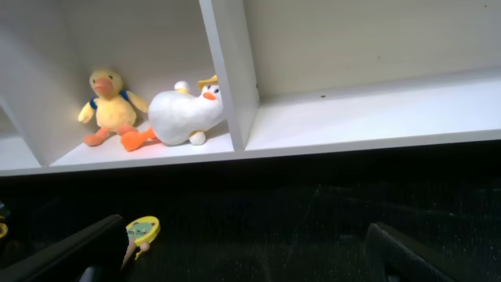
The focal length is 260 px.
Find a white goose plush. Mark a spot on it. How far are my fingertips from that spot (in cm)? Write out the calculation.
Where the fingertips would meet: pixel (249, 222), depth ≈ 9.9 cm
White goose plush: pixel (185, 114), depth ≈ 34.0 cm
Ahead = object depth - fingertip depth = 34.0 - 9.9 = 24.1 cm
Right of the fingertips ≈ -8.5 cm
Down from the fingertips ≈ -6.9 cm
Straight-line distance = sqrt(ahead^2 + right^2 + down^2) = sqrt(24.1^2 + (-8.5)^2 + (-6.9)^2) = 26.5 cm
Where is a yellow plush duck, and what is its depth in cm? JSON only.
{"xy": [115, 114], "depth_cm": 43.9}
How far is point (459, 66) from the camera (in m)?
0.43
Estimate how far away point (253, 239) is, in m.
0.31
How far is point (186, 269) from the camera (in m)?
0.29
